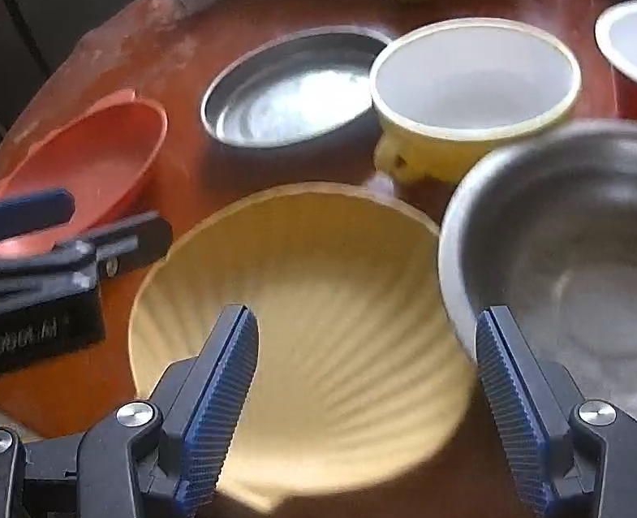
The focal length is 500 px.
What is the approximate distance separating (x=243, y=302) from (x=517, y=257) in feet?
0.420

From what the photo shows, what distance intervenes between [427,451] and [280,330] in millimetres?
95

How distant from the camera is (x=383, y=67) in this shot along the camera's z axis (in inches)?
10.33

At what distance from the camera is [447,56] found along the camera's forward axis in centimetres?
27.6

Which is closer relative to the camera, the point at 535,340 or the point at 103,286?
the point at 535,340

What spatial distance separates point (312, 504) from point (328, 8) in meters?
0.411

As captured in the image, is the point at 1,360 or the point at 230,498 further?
the point at 230,498

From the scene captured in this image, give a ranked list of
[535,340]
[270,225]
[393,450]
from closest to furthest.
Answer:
[393,450], [535,340], [270,225]

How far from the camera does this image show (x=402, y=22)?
1.241 ft

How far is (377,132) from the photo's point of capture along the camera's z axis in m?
0.295

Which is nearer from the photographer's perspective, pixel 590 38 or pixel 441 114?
pixel 441 114

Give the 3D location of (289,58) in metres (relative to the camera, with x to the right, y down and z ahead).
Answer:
(-0.025, -0.153, 0.367)

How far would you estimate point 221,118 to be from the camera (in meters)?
0.342

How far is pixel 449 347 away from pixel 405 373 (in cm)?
2.1

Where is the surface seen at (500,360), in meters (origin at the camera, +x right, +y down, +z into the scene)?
(0.037, 0.022, 0.097)

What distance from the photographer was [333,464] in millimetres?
174

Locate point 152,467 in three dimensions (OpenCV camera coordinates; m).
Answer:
(-0.028, 0.036, 0.077)

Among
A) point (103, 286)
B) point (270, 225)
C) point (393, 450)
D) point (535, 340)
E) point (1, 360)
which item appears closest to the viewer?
point (1, 360)

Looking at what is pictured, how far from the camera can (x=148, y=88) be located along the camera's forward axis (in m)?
0.413

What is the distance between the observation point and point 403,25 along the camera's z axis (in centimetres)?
37.6

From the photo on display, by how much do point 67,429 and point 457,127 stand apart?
276 millimetres

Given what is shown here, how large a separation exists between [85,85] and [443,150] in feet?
1.333

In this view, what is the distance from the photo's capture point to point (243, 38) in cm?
42.6
